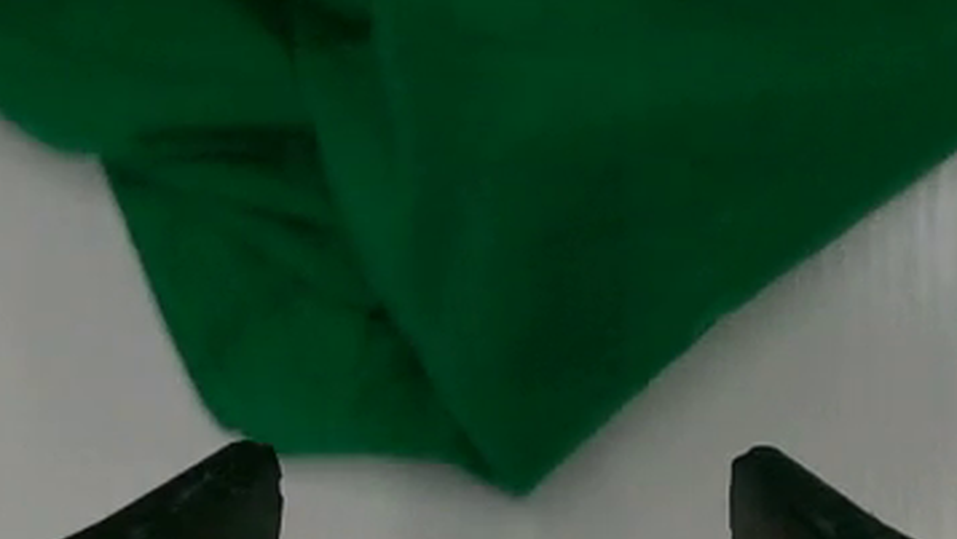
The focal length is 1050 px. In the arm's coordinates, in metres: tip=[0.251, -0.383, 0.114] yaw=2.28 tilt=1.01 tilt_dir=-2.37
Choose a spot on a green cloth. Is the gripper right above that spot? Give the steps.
Green cloth: pixel (692, 12)
Spot straight below the gripper: (568, 468)
Error right in the image ≈ 0.031 m
Error up in the image ≈ 0.100 m
Image right, in the arm's axes = (cos(yaw), sin(yaw)) = (cos(2.28), sin(2.28)) = (-0.651, 0.759)
Image up, in the arm's axes = (-sin(yaw), cos(yaw)) = (-0.759, -0.651)
Move = error right × image right + error up × image up = 0.031 × (-0.651, 0.759) + 0.100 × (-0.759, -0.651) = (-0.096, -0.042) m
New position = tip + move = (0.251, -0.383) + (-0.096, -0.042) = (0.155, -0.425) m
Length of the move = √((-0.096)² + (-0.042)²) = 0.105 m
Lined up (within 0.02 m)? 0.105 ≥ 0.02, so no
